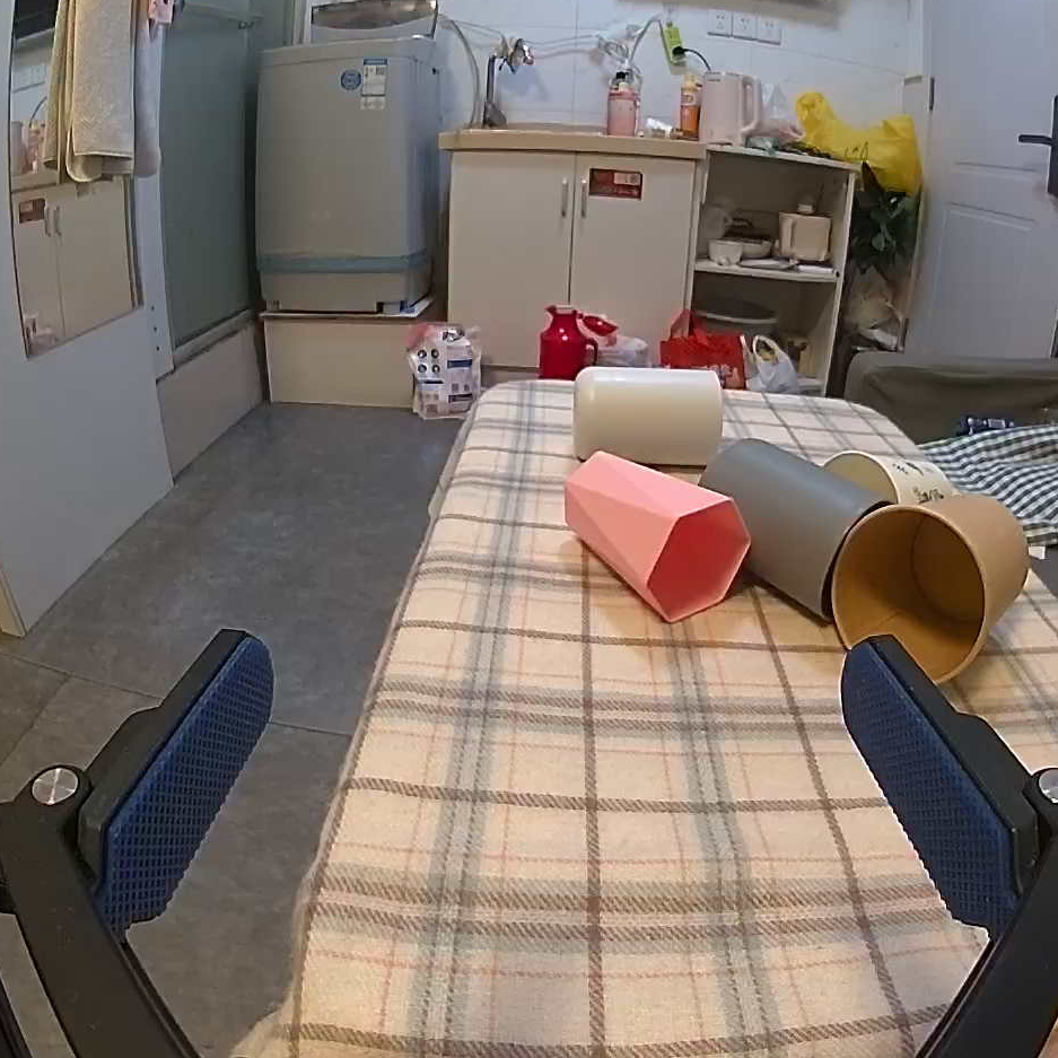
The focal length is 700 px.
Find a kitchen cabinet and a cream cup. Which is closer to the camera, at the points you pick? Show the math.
Kitchen cabinet: pixel (580, 267), depth ≈ 193.8 cm
Cream cup: pixel (646, 414), depth ≈ 48.0 cm
Comparison: 48.0 < 193.8
Closer: cream cup
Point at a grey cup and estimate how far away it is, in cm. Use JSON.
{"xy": [788, 522], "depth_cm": 34.2}
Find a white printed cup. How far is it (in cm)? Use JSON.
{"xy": [890, 475], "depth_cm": 36.1}
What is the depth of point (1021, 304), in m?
1.429
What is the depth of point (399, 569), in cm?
125.9
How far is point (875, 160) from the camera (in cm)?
185.6
